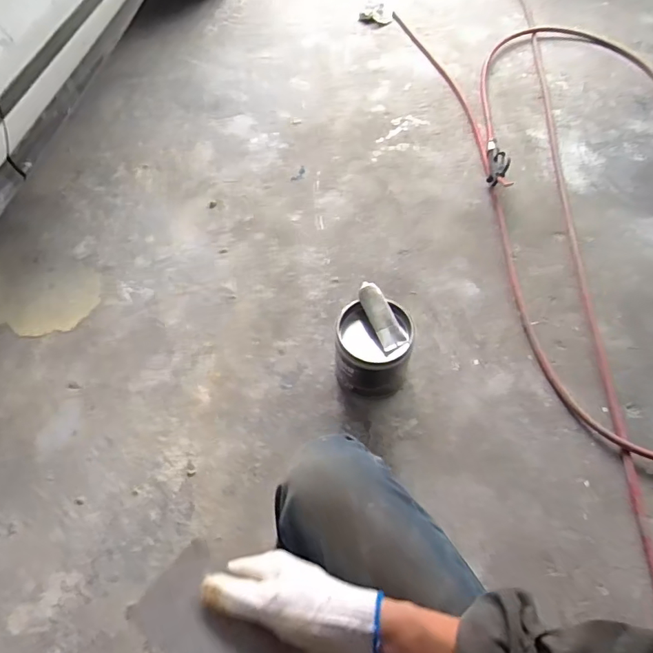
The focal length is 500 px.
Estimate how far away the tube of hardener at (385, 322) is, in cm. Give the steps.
Opposite edges: (364, 281), (397, 348)
Physical size ≈ 14.2 cm
Size in the image = √((397 − 364)² + (348 − 281)²) = 75 px
Distance from the camera = focal length × physical size / size in the image = 500 × 14.2 / 75 = 94.7 cm
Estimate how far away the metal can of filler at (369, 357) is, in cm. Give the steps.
Opposite edges: (388, 299), (388, 394)
Physical size ≈ 19.2 cm
Size in the image = 394 − 299 = 95 px
Distance from the camera = focal length × physical size / size in the image = 500 × 19.2 / 95 = 101.1 cm
